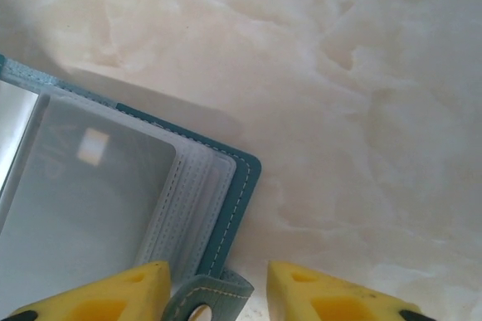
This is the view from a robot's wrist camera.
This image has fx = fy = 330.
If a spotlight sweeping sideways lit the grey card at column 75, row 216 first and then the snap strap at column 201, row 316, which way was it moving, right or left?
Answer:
right
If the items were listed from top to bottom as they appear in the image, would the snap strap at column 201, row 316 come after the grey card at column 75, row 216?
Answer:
yes
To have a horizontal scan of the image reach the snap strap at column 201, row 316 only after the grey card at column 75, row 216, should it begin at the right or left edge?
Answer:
left
